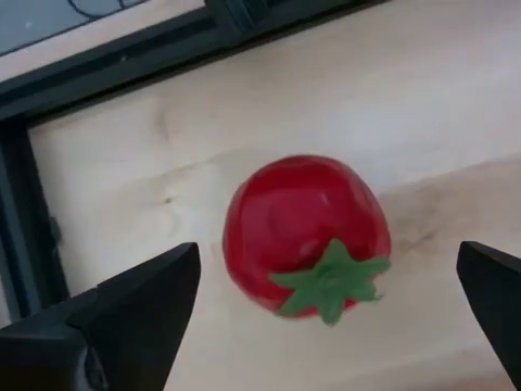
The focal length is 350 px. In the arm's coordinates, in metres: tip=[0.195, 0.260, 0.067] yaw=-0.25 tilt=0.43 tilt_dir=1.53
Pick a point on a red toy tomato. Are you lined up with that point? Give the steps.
Red toy tomato: pixel (304, 244)
Where the gripper would land: (329, 257)
Error right in the image ≈ -0.009 m
Error up in the image ≈ 0.004 m
Image right, in the arm's axes = (cos(yaw), sin(yaw)) = (cos(-0.25), sin(-0.25)) = (0.969, -0.247)
Image up, in the arm's axes = (-sin(yaw), cos(yaw)) = (0.247, 0.969)
Move = error right × image right + error up × image up = -0.009 × (0.969, -0.247) + 0.004 × (0.247, 0.969) = (-0.008, 0.006) m
New position = tip + move = (0.195, 0.260) + (-0.008, 0.006) = (0.187, 0.266) m
Length of the move = √((-0.008)² + 0.006²) = 0.010 m
Lined up (within 0.02 m)? 0.010 < 0.02, so yes
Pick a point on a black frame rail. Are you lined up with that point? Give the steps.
Black frame rail: pixel (11, 196)
Where the gripper would land: (329, 257)
Error right in the image ≈ -0.173 m
Error up in the image ≈ 0.027 m
Image right, in the arm's axes = (cos(yaw), sin(yaw)) = (cos(-0.25), sin(-0.25)) = (0.969, -0.247)
Image up, in the arm's axes = (-sin(yaw), cos(yaw)) = (0.247, 0.969)
Move = error right × image right + error up × image up = -0.173 × (0.969, -0.247) + 0.027 × (0.247, 0.969) = (-0.161, 0.069) m
New position = tip + move = (0.195, 0.260) + (-0.161, 0.069) = (0.034, 0.329) m
Length of the move = √((-0.161)² + 0.069²) = 0.175 m
Lined up (within 0.02 m)? 0.175 ≥ 0.02, so no
